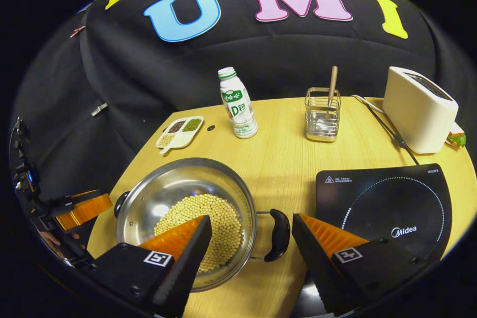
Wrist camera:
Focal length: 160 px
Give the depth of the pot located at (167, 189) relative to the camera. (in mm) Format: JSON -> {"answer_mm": 301}
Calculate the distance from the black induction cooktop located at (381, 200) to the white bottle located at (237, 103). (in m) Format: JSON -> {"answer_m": 0.355}
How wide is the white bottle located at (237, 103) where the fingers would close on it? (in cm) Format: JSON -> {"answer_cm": 6.2}
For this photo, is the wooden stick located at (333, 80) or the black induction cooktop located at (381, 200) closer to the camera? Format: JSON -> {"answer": "black induction cooktop"}
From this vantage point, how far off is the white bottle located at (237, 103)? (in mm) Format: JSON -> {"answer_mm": 360}
